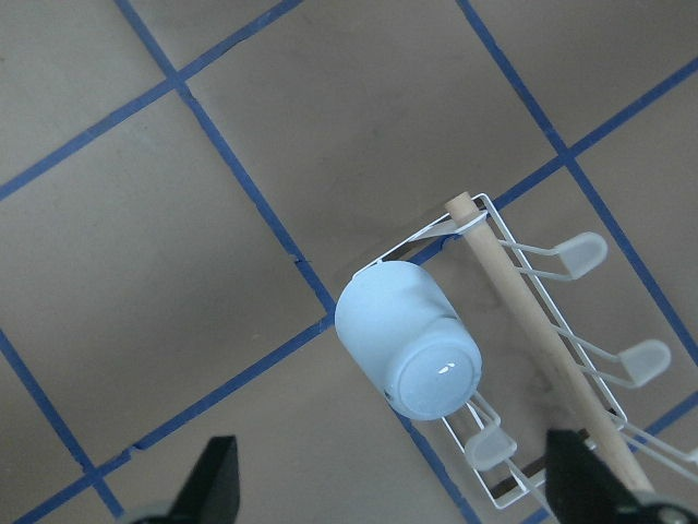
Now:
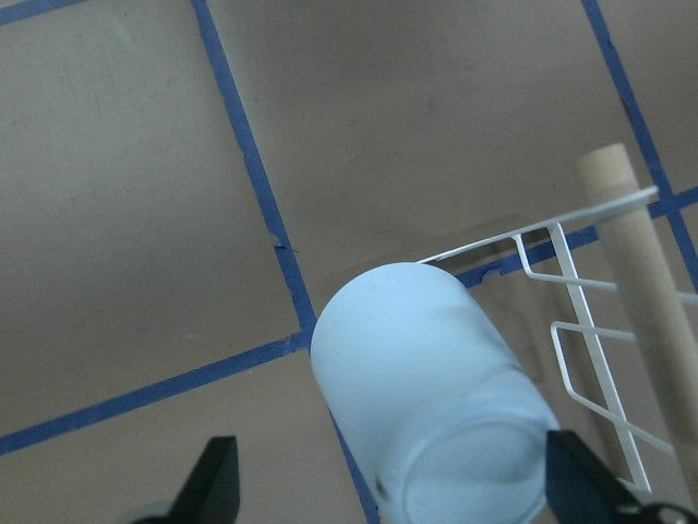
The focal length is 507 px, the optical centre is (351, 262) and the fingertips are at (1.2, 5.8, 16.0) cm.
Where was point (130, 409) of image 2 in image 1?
[230, 393]
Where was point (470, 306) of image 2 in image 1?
[422, 282]
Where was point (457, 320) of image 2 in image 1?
[415, 294]
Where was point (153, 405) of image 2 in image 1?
[244, 386]
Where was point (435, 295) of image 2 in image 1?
[400, 281]
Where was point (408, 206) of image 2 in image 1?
[378, 209]
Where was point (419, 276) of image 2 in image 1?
[389, 271]
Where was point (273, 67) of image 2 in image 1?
[258, 136]
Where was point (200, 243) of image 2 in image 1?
[244, 273]
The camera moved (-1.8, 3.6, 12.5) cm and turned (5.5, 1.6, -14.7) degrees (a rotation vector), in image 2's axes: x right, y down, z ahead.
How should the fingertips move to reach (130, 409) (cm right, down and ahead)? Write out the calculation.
Same point in image 1: (230, 393)
Lens distortion: small
With the camera's turn undone = (230, 393) rotated by (-5.5, -1.6, 14.7) degrees = (175, 409)
Shift in x = 175 − 130 = 45 px
Pixels from centre = 175 − 351 = -176 px
Depth = (focal length × move right − pixels from centre × move ahead) / shift = (507 × (-1.8) − (-176) × 12.5) / 45 = (-912.6 − (-2200)) / 45 = 1287.4 / 45 = 28.6 cm
Right of the camera = (x − centre x) × depth / focal length = (130 − 351) × 28.6 / 507 = -12.5 cm
Down from the camera = (y − centre y) × depth / focal length = (409 − 262) × 28.6 / 507 = 8.3 cm
Offset = (right, down, depth) − fingertips = (-12.5, 8.3, 28.6) − (1.2, 5.8, 16.0) = (-13.7, 2.5, 12.6) cm
Would the fingertips close on that exact spot? no
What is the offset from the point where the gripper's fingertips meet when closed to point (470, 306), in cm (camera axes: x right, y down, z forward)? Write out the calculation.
Same point in image 1: (422, 282)
Lens distortion: small
With the camera's turn undone = (422, 282) rotated by (-5.5, -1.6, 14.7) degrees = (395, 346)
Shift in x = 395 − 470 = -75 px
Pixels from centre = 395 − 351 = 44 px
Depth = (focal length × move right − pixels from centre × move ahead) / shift = (507 × (-1.8) − 44 × 12.5) / (-75) = (-912.6 − 550) / (-75) = -1462.6 / (-75) = 19.5 cm
Right of the camera = (x − centre x) × depth / focal length = (470 − 351) × 19.5 / 507 = 4.6 cm
Down from the camera = (y − centre y) × depth / focal length = (306 − 262) × 19.5 / 507 = 1.7 cm
Offset = (right, down, depth) − fingertips = (4.6, 1.7, 19.5) − (1.2, 5.8, 16.0) = (3.4, -4.1, 3.5) cm
Would the fingertips close on that exact spot? no
